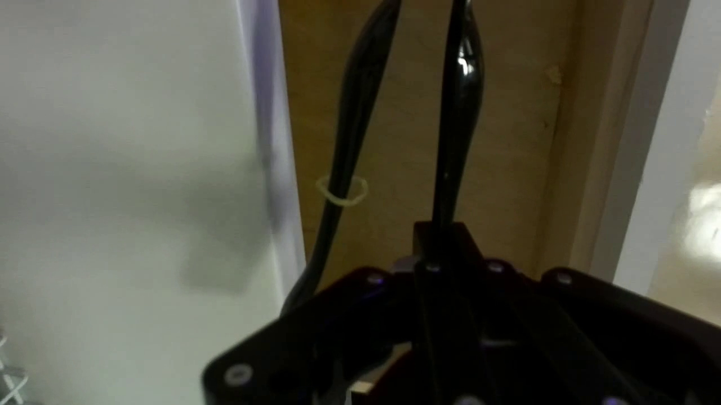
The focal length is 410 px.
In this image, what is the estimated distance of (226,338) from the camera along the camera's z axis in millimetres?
251

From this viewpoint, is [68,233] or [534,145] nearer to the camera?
[68,233]

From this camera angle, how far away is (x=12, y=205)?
0.773ft

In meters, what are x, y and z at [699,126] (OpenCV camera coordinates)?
(0.149, -0.034, 0.184)

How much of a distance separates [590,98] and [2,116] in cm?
32.2

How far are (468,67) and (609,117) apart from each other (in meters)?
0.14

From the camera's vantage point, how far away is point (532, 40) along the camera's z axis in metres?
0.29

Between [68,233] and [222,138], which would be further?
[68,233]

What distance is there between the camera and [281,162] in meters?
0.20

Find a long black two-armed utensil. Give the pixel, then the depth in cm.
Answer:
[462, 84], 12.7 cm

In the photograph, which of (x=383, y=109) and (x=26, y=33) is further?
(x=383, y=109)

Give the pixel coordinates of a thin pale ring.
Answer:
(345, 202)

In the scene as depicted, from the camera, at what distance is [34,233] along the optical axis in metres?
0.24

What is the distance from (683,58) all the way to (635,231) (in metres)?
0.08

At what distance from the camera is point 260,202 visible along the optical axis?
0.20 metres

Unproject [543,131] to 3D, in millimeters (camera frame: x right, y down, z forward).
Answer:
(138, -56, 318)

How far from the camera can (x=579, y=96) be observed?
272 mm

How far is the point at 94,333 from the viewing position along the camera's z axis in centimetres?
27.3

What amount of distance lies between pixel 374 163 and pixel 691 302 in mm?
310
